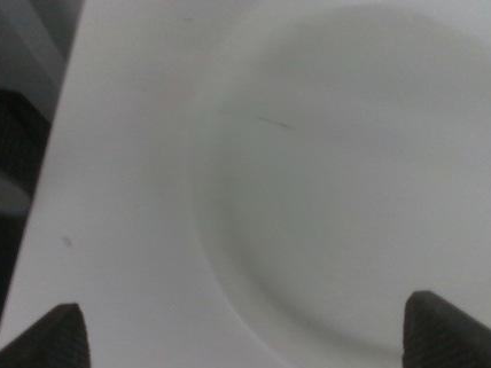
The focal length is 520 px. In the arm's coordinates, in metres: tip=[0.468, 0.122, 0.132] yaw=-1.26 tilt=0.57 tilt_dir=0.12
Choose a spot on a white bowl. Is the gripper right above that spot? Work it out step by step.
White bowl: at (382, 172)
Where the gripper would land: (220, 320)
Error right in the image ~ 0.074 m
Error up in the image ~ 0.061 m
Image right, in the arm's axes = (cos(yaw), sin(yaw)) = (cos(-1.26), sin(-1.26)) = (0.306, -0.952)
Image up, in the arm's axes = (-sin(yaw), cos(yaw)) = (0.952, 0.306)
Move = error right * image right + error up * image up = 0.074 * (0.306, -0.952) + 0.061 * (0.952, 0.306) = (0.081, -0.052) m
New position = tip + move = (0.468, 0.122) + (0.081, -0.052) = (0.549, 0.070) m
Length of the move = sqrt(0.081**2 + (-0.052)**2) = 0.096 m
Lined up (within 0.02 m)? 0.096 >= 0.02, so no
